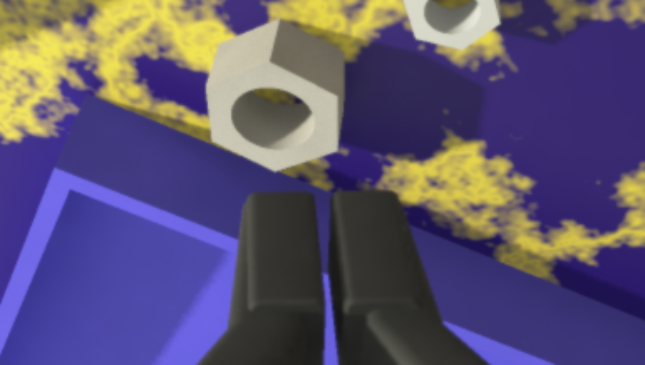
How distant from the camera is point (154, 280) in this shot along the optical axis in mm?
319

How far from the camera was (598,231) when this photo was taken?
0.281m

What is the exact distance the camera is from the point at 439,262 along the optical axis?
28.5 centimetres

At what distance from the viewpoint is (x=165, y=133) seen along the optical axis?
0.881 feet

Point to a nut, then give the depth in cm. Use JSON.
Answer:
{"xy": [263, 119], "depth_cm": 25.4}

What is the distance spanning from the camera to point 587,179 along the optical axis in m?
0.267
